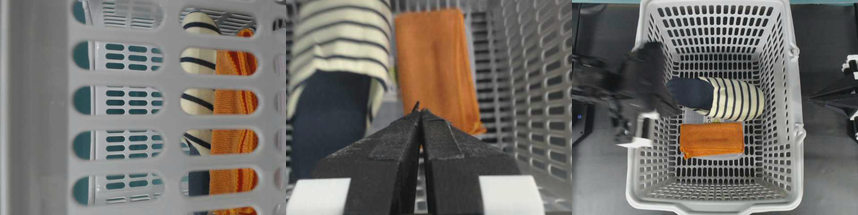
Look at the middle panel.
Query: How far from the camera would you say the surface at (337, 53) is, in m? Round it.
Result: I'd say 0.32 m.
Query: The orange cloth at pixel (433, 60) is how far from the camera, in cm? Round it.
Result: 36 cm.
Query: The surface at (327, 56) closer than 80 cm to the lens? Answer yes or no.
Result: yes
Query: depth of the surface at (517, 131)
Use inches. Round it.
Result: Maybe 17 in.
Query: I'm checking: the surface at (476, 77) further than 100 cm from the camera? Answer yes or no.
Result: no
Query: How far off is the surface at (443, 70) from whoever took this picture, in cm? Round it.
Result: Looks like 35 cm.
